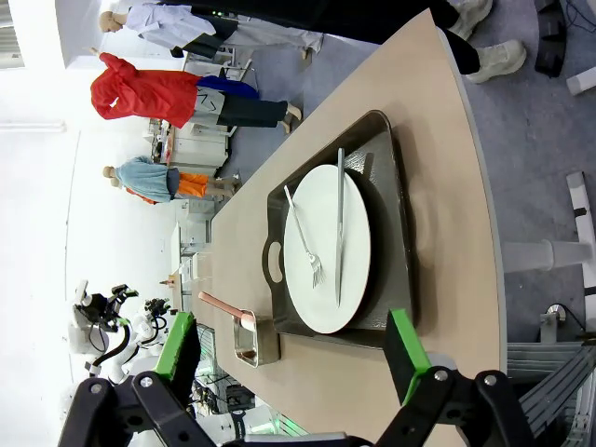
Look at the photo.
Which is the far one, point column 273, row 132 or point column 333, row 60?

point column 273, row 132

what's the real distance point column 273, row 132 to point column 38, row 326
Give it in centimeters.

409.4 centimeters

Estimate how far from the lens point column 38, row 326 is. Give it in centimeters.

354.7 centimeters

